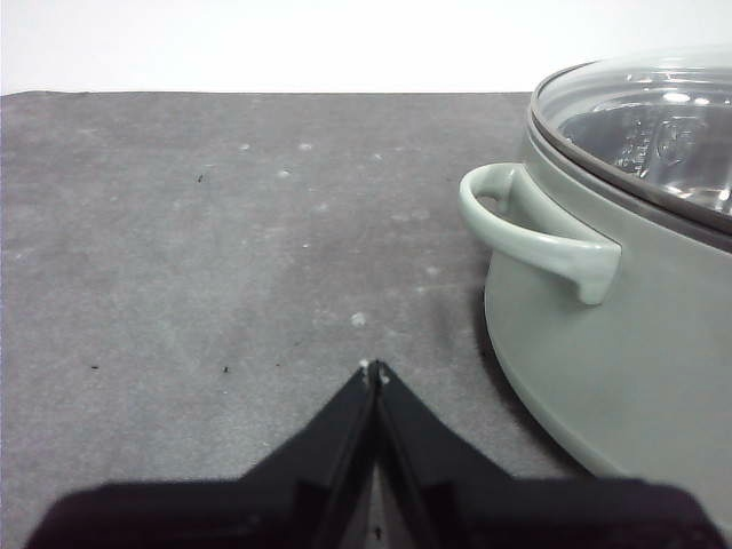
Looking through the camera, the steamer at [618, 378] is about 18.6 cm away.
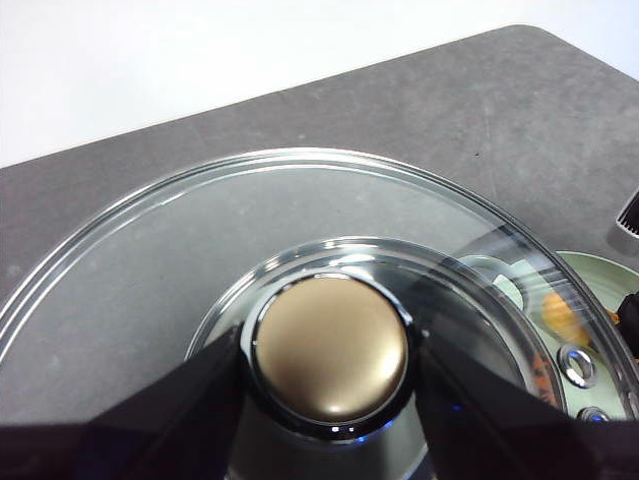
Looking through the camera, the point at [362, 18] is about 78.4 cm away.
